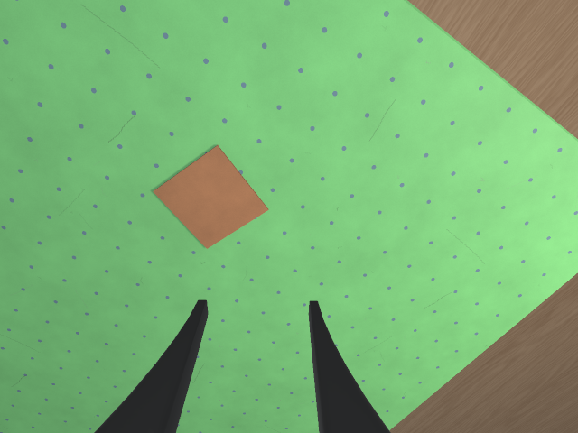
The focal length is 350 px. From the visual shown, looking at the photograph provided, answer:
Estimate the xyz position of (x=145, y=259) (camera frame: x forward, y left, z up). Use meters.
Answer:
(0.373, 0.153, -0.046)

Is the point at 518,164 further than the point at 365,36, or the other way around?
the point at 518,164

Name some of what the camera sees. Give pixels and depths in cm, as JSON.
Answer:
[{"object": "tile", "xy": [211, 198], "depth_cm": 34.0}]

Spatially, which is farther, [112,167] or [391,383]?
[391,383]

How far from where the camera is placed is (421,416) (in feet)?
6.002

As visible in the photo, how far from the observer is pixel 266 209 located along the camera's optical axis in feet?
1.139

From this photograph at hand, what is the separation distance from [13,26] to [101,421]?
19.57 inches

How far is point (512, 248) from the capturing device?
379mm

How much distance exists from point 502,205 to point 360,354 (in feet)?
0.801

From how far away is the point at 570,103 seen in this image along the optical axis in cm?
111.5

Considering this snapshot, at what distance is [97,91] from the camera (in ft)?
0.969

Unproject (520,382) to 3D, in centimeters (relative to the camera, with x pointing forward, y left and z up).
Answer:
(172.5, -114.8, -82.1)

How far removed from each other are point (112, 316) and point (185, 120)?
0.253 metres

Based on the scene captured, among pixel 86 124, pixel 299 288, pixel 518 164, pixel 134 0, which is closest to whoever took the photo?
pixel 134 0

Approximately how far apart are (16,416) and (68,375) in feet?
0.404

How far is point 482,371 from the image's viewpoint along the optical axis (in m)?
1.682

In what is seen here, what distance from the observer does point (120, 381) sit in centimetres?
45.8

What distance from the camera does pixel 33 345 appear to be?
0.426 metres
